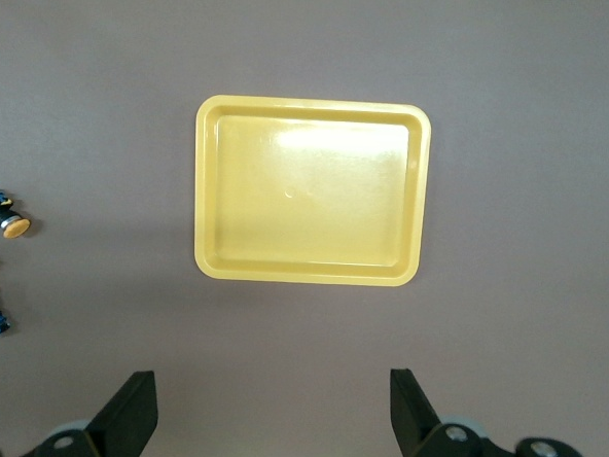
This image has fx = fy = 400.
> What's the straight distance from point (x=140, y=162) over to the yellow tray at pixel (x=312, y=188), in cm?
26
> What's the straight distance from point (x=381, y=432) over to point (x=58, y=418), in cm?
54
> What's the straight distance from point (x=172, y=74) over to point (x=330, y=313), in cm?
43
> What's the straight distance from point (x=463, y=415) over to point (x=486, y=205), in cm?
35
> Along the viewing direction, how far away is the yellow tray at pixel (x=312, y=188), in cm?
60
